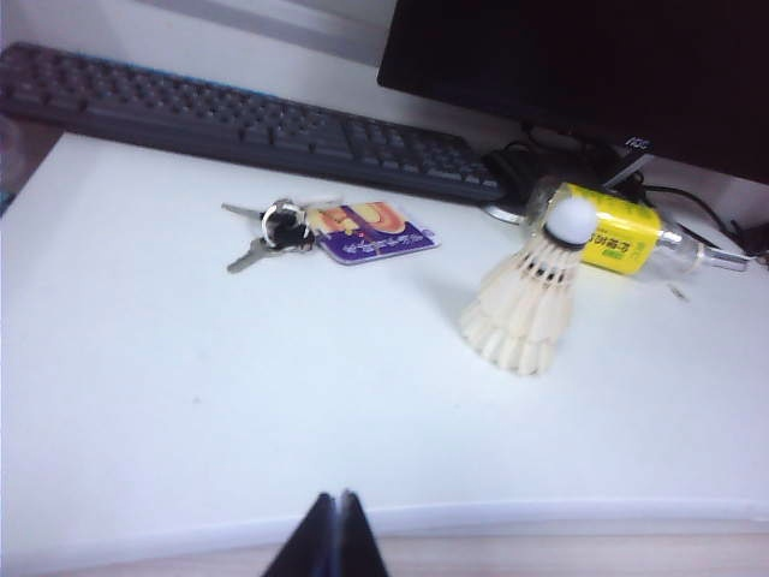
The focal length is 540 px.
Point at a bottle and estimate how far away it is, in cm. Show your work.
Pixel: (631, 241)
Edges: (626, 273), (646, 206)
Size in pixels = sqrt((646 - 626)^2 + (273 - 206)^2) = 70 px
Actual size ≈ 6.1 cm
Depth = focal length * actual size / size in pixels = 540 * 6.1 / 70 = 47.1 cm
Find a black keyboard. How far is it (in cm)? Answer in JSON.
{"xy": [94, 96], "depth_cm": 43.2}
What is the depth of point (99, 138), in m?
0.424
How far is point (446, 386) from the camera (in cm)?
31.7
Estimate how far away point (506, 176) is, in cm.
55.9
